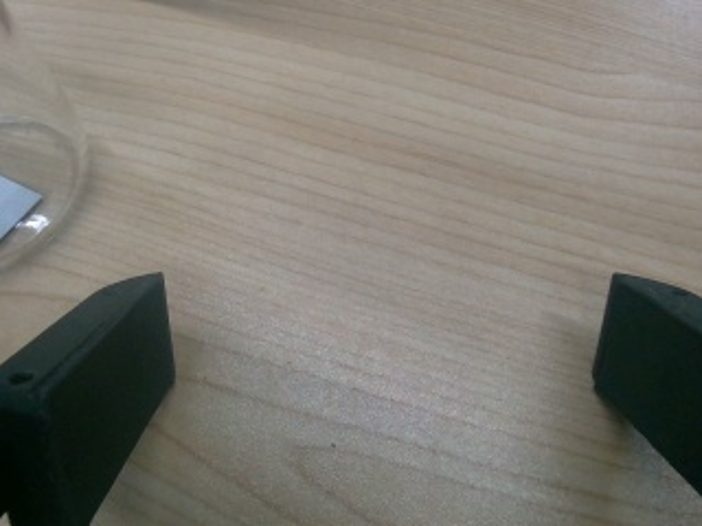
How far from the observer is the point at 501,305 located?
10.6cm

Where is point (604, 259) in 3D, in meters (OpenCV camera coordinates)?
(0.059, -0.001, 0.112)

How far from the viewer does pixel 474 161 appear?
0.411ft

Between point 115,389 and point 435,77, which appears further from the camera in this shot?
point 435,77

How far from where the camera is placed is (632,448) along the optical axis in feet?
0.305

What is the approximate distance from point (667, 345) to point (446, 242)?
0.169 ft

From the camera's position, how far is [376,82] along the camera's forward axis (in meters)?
0.138

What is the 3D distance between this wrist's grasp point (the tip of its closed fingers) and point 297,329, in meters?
0.021

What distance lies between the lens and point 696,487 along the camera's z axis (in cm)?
6.8

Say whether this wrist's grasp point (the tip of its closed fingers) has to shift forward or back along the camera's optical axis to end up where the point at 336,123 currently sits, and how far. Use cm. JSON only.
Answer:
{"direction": "forward", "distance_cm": 1.8}

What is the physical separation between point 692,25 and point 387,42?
98mm

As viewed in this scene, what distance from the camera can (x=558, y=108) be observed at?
0.135 meters

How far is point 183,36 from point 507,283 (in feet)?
0.401

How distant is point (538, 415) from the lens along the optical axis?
0.095 metres

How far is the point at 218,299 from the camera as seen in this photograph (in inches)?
4.16

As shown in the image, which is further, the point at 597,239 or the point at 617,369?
the point at 597,239

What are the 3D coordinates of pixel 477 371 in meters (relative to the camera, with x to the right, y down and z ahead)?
(0.026, 0.022, 0.099)

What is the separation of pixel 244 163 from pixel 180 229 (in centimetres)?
2.4

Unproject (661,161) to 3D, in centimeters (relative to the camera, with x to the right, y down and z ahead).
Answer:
(8.2, -2.7, 12.7)

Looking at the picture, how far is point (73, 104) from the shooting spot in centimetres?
13.3

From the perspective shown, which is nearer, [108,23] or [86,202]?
[86,202]

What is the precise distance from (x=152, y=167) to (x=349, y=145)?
5.2 cm

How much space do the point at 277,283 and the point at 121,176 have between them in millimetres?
52

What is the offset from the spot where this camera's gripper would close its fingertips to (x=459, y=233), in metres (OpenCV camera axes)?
(0.020, -0.016, 0.002)

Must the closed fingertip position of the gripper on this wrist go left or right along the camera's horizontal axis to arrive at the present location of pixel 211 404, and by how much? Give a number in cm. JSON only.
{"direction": "left", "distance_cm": 3.4}

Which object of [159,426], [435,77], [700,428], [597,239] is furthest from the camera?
[435,77]

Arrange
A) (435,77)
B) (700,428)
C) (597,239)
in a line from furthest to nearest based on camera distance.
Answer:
(435,77), (597,239), (700,428)
